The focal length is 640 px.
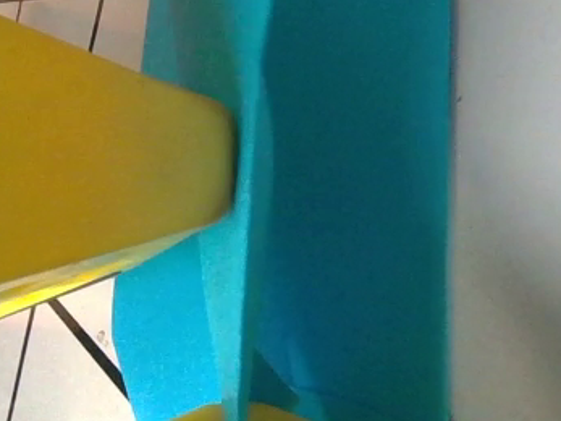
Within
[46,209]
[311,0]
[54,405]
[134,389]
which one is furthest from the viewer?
[54,405]

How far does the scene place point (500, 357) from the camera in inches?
3.16

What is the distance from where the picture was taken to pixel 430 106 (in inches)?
3.63

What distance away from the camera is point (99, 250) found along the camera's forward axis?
0.073 metres

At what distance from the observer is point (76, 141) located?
71 millimetres

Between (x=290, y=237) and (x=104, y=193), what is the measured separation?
44 mm

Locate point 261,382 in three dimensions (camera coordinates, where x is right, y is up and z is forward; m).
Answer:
(-0.003, -0.028, 0.103)

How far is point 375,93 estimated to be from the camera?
100 millimetres

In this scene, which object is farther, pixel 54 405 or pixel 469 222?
pixel 54 405

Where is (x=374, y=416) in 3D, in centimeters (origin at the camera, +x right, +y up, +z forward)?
(1.3, -2.9, 9.2)

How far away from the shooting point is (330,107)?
0.351ft

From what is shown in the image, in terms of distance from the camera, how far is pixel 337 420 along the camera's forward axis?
0.319ft

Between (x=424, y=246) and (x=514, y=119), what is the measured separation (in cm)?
2.0

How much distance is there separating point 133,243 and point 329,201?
0.039m

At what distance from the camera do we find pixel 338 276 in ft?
0.331

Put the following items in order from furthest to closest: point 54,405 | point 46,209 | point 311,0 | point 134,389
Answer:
point 54,405 → point 134,389 → point 311,0 → point 46,209

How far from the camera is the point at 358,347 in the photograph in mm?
96

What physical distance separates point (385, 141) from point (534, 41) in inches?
0.96

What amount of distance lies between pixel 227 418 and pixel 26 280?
3.1cm

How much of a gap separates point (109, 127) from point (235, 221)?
0.073 feet

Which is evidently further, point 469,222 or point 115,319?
point 115,319

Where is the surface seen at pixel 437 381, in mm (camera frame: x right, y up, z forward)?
(20, -22, 86)

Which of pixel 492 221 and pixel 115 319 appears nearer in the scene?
pixel 492 221
